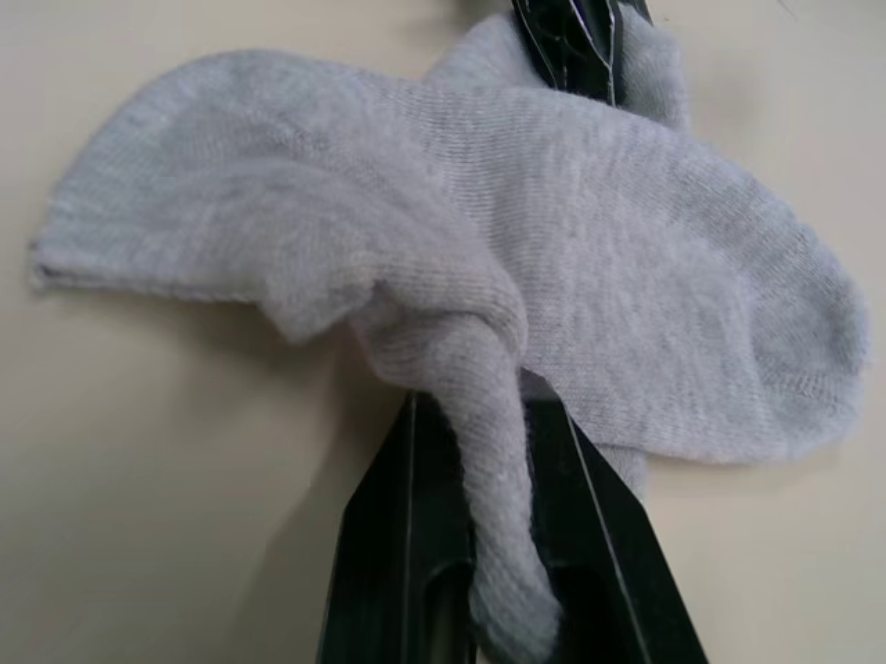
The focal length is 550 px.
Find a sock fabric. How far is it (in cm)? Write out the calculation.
Pixel: (490, 228)
Edges: (199, 60), (699, 460)
Span in the image = √((699 − 199)² + (460 − 60)²) = 640 px
Real span ≈ 11.7 cm
Distance from the camera = focal length × real span / span in the image = 550 × 11.7 / 640 = 10.1 cm
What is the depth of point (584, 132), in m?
0.112
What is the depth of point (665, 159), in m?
0.117
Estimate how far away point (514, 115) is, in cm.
10.9
